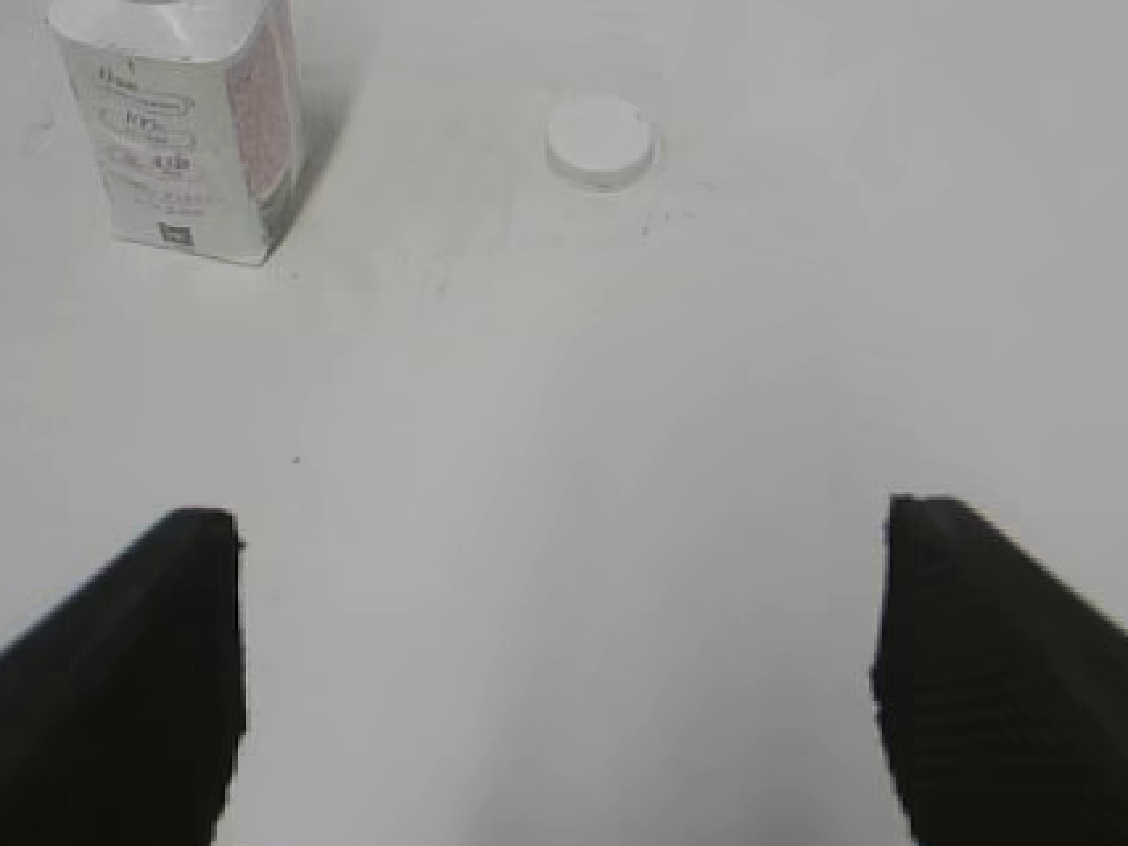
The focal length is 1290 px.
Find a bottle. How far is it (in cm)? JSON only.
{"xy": [173, 33], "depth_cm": 35.8}
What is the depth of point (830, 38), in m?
0.516
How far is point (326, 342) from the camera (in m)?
0.417
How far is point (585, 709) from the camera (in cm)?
34.9
